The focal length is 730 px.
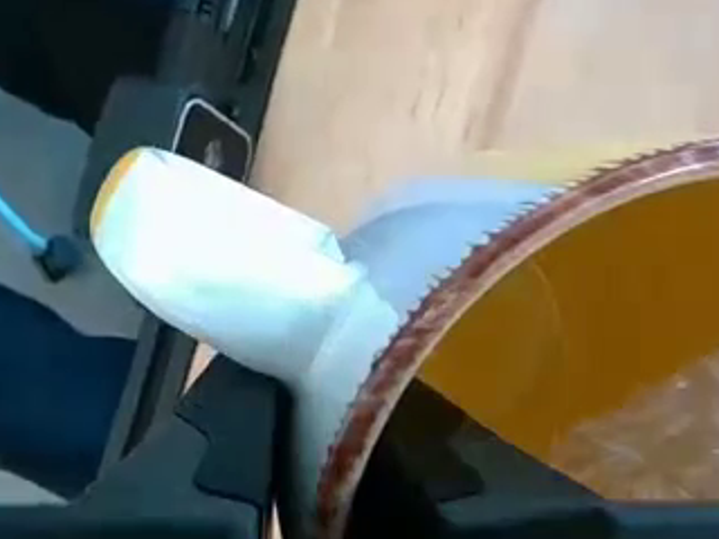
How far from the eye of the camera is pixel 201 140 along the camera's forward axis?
0.186 metres

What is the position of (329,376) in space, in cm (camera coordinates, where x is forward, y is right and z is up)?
(7.8, -0.3, -1.1)

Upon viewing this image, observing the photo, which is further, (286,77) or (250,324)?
(286,77)

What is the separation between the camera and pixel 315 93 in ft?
0.694

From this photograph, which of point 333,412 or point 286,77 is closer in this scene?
point 333,412

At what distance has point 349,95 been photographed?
0.210 meters

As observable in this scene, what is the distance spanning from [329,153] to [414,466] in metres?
0.151

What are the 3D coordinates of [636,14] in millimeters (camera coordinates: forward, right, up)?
(199, 71, 67)

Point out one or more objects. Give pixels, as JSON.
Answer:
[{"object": "mug", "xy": [605, 337]}]

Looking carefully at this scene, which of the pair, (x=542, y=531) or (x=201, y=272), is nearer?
(x=542, y=531)

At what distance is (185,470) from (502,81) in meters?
0.166

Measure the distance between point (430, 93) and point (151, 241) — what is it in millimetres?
137

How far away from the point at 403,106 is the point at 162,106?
0.068 meters

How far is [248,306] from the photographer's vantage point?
83 mm

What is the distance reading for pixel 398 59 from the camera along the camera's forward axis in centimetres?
20.9

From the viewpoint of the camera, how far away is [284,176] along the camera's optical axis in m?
0.209

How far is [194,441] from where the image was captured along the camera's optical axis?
0.220 feet

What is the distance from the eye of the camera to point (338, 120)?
0.209 m
